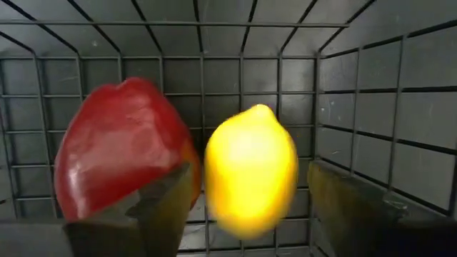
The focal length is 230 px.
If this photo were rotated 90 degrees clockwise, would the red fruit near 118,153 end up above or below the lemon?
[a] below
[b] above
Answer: b
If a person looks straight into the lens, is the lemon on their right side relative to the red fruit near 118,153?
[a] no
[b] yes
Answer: a
